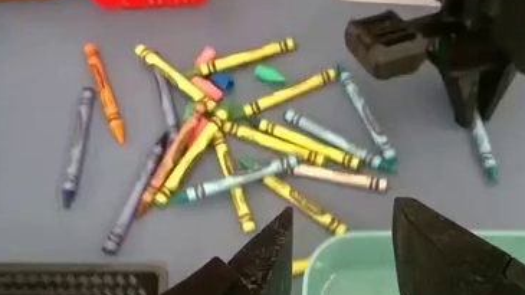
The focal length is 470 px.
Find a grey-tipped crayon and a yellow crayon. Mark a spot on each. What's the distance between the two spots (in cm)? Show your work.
Grey-tipped crayon: at (88, 94), depth ≈ 34.8 cm
Yellow crayon: at (321, 78), depth ≈ 35.9 cm
Offset in the image plane ≈ 17.6 cm
Depth offset = 35.9 − 34.8 = 1.1 cm
Distance = √(offset in the image plane² + depth offset²) = √(17.6² + 1.1²) = 17.6 cm
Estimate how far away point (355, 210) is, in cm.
32.4
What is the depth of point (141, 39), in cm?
37.7
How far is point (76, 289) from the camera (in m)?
0.27
